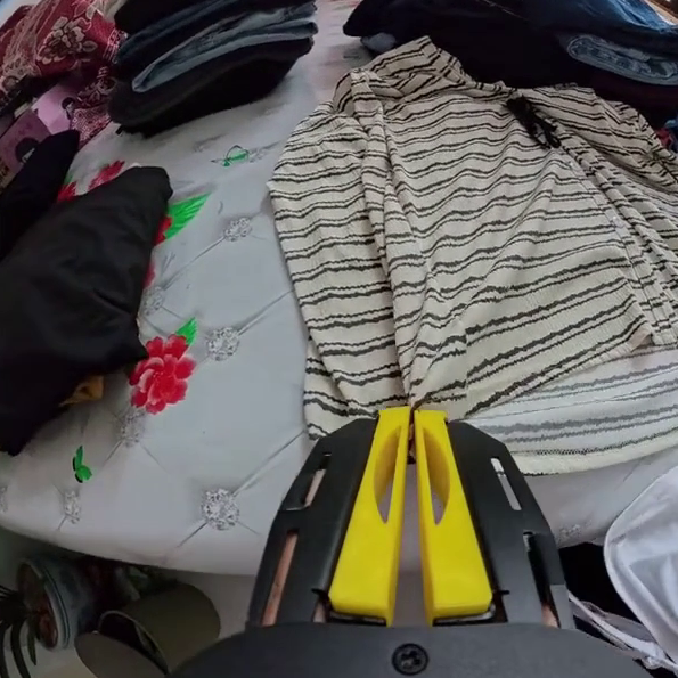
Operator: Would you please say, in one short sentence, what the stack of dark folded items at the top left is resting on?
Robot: The stack is resting on a light-coloured surface with a floral print.
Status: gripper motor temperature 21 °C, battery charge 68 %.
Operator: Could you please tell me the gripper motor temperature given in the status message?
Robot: 21 °C
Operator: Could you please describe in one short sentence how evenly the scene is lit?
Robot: The upper part of the scene is fairly bright, while the area at the bottom left is darker.
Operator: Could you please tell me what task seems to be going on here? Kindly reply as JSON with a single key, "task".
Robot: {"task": "folding clothes"}
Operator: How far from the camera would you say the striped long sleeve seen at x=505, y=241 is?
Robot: The camera is 29.4 centimetres from the striped long sleeve seen at x=505, y=241.
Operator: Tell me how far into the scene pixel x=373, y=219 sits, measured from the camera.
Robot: 32.8 centimetres.
